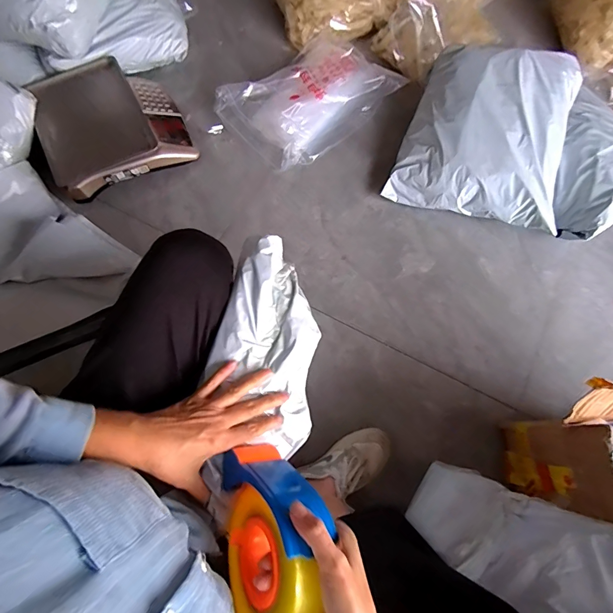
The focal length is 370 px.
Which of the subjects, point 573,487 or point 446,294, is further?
point 446,294

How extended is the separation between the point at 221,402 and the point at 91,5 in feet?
3.246

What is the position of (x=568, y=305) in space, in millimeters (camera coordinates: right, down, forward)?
(618, -3, 872)

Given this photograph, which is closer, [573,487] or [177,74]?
[573,487]

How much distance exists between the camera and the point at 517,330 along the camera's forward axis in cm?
87.1

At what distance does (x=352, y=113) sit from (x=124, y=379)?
91.2 cm

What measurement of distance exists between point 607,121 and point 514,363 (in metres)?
0.641

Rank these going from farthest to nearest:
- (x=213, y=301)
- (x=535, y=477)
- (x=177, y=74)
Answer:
(x=177, y=74) → (x=535, y=477) → (x=213, y=301)

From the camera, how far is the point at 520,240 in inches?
36.38

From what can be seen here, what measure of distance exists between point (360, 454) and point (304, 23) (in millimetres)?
1129

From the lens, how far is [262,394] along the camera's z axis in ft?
1.454

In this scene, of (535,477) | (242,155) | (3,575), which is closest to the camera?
(3,575)

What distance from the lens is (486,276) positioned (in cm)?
89.4

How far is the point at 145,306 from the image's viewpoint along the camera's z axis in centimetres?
42.5

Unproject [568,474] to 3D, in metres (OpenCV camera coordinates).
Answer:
(0.394, 0.252, 0.556)

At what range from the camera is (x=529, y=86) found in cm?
83.2

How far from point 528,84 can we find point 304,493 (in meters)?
0.969

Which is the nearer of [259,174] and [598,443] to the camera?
[598,443]

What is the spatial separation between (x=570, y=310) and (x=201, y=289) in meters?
0.859

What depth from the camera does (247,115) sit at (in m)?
0.978

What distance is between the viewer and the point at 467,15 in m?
1.008

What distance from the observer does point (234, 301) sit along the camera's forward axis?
470mm

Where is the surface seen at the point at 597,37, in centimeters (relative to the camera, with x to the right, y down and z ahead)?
(78.5, -72.5, 99.8)
